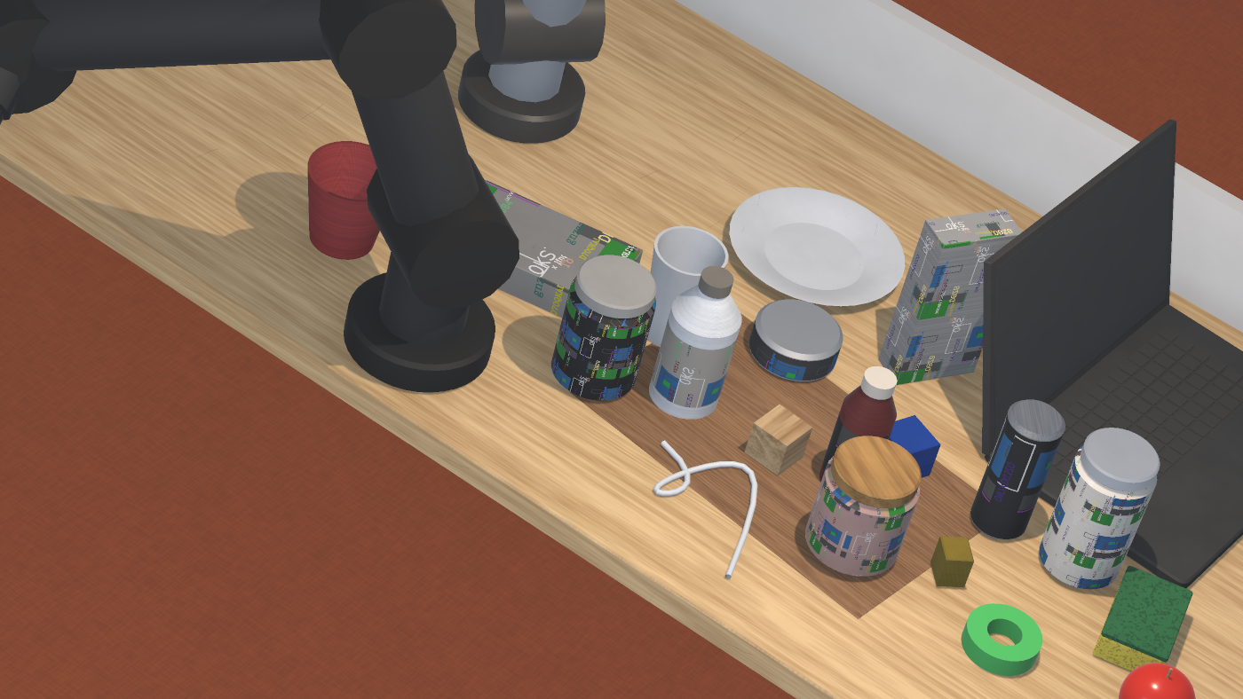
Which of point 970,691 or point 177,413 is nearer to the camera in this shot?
point 970,691

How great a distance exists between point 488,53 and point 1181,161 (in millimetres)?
1701

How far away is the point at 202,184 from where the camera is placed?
3263 millimetres

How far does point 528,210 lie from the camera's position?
3.274 m

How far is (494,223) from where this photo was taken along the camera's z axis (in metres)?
3.001

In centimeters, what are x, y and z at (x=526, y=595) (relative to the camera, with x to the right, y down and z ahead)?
(-10.9, 28.2, 391.6)

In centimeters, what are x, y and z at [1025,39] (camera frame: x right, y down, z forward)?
(58.3, -44.8, 494.4)

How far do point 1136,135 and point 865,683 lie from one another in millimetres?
2033

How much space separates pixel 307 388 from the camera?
409.9 centimetres

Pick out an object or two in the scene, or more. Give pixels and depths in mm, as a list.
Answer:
- sponge (1143, 620): 3028 mm
- block (952, 561): 3033 mm

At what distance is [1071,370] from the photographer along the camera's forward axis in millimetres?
3270

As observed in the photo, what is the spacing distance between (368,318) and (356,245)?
11.9cm

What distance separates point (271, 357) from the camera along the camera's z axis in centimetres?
412.7

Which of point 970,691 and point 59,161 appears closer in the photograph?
point 970,691

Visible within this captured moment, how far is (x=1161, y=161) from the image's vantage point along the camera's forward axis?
330.0cm

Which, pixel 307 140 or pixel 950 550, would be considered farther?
pixel 307 140

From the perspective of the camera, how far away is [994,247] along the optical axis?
3.164 meters

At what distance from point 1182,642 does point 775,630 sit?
380 mm
